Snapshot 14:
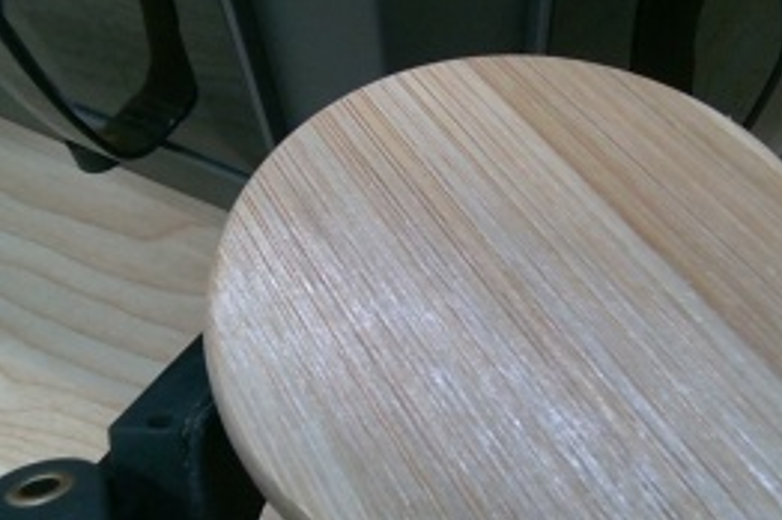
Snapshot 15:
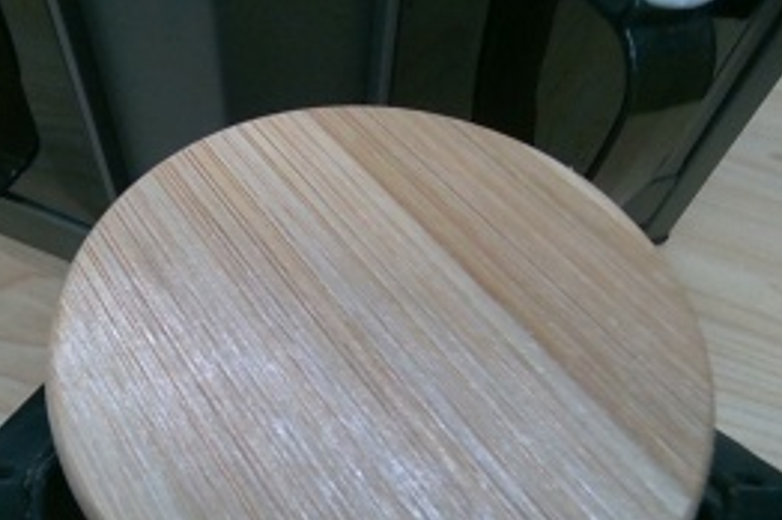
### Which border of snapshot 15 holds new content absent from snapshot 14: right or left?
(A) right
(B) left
A

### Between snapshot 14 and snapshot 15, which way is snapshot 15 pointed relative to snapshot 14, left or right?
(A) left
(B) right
B

